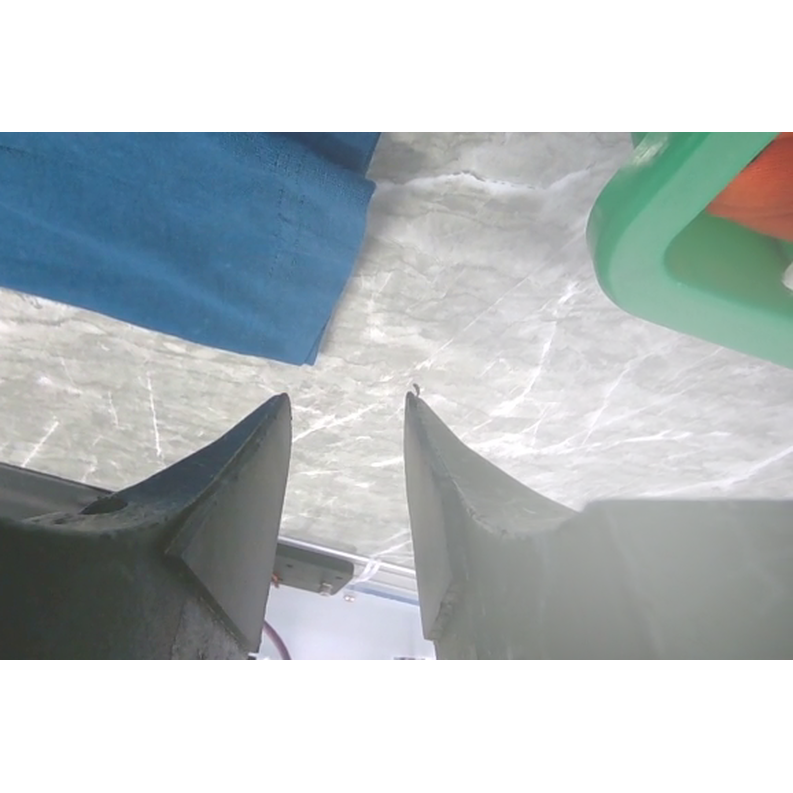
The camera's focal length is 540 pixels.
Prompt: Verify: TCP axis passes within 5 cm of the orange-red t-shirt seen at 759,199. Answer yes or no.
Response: no

